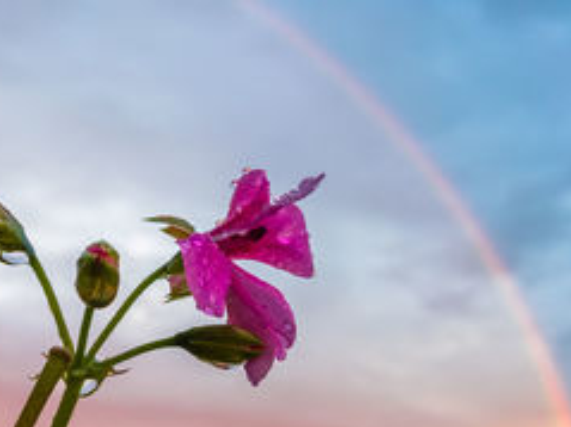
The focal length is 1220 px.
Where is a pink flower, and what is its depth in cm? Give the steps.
Location: (261, 244)
Edge pixels: (249, 380), (261, 170)
Span in pixels = √((261 - 249)² + (380 - 170)²) = 210 px
Physical span ≈ 4.5 cm
Distance from the camera = focal length × physical span / span in pixels = 1220 × 4.5 / 210 = 26.1 cm
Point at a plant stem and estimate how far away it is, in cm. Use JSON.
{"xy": [25, 423], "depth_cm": 23.1}
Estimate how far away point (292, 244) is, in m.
0.268
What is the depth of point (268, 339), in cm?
26.2
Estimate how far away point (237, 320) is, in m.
0.262
